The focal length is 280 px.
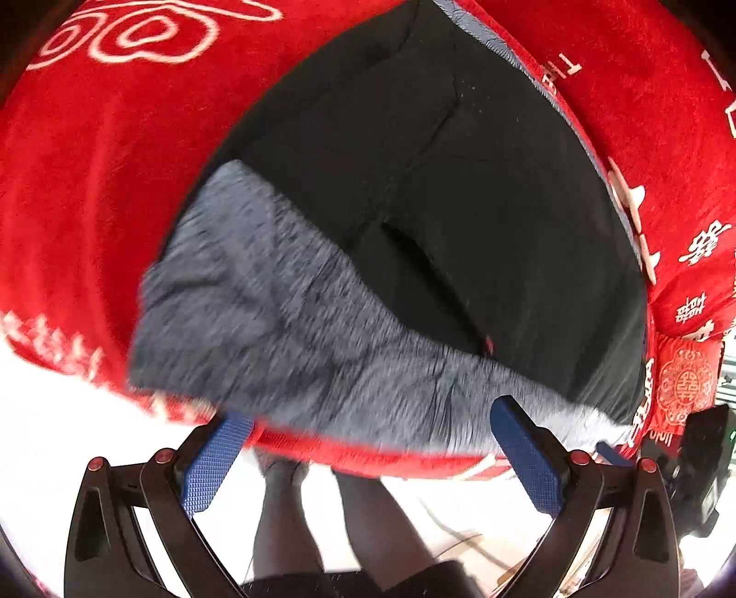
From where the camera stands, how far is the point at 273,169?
2.95 inches

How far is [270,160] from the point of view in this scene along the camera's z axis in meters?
0.074

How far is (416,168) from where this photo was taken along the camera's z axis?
118mm

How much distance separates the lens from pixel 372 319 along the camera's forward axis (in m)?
0.103

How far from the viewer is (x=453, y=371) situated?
5.06 inches

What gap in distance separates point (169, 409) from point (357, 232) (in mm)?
140

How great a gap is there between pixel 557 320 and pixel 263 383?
20.0 centimetres

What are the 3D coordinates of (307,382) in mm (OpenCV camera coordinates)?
(-19, 21, 82)

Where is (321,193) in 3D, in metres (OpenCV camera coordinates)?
(-0.016, -0.039, 0.086)

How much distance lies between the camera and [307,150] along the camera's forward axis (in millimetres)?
82

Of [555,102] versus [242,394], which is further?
[555,102]

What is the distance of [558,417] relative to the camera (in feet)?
0.614

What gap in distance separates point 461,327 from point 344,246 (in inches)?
2.78

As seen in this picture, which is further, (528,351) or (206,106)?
(528,351)

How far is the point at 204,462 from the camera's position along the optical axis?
67mm

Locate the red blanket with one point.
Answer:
(92, 161)

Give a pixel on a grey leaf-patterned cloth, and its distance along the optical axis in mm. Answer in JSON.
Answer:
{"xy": [276, 313], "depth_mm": 76}

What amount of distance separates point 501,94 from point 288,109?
0.665ft

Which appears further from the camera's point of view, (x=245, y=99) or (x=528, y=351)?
(x=528, y=351)
